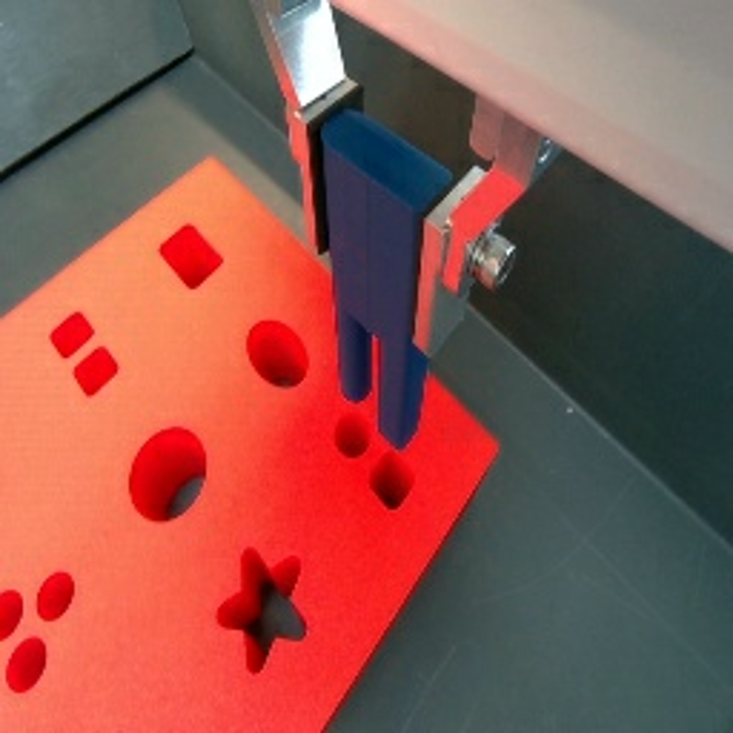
From the viewpoint of this photo, the star at [264, 596] is 22.9 centimetres away.
From the look of it, pixel [654, 359] is 24.2 centimetres from the camera.
Comparing pixel [479, 127] with pixel [118, 634], the nearer to the camera is pixel [479, 127].
From where the picture was taken, pixel [110, 256] is about 25.8 centimetres away.
From the viewpoint of this photo, pixel [493, 81] is 7.4 centimetres away.
From where the picture was taken, pixel [522, 270] is about 27.6 centimetres away.
